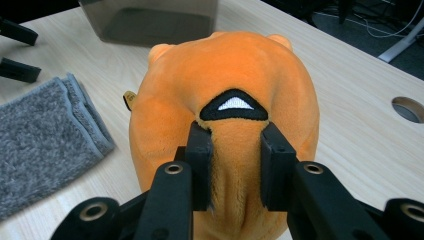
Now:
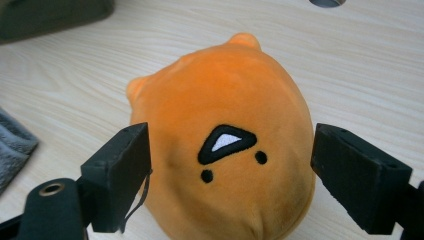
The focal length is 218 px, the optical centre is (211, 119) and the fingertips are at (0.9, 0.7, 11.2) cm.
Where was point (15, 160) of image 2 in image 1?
[94, 158]
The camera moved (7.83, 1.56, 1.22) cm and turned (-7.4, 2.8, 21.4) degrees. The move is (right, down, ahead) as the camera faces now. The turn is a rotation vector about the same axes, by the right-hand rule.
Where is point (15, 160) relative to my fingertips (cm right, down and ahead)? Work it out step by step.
Match in image 1: (94, 158)
Lens distortion: small
Corrected for the turn = (94, 158) rotated by (7.4, -2.8, -21.4) degrees = (101, 172)
Parallax in x = 101 − 15 = 86 px
Pixels from centre = 101 − 211 = -110 px
Depth = (focal length × move right − pixels from centre × move ahead) / parallax = (218 × 7.83 − (-110) × 1.22) / 86 = (1706.94 − (-134.2)) / 86 = 1841.14 / 86 = 21.4 cm
Right of the camera ≈ -19.4 cm
Down from the camera ≈ 4.0 cm
Offset = (right, down, depth) − fingertips = (-19.4, 4.0, 21.4) − (0.9, 0.7, 11.2) = (-20.3, 3.3, 10.2) cm
Would closing now pinch that exact spot? no
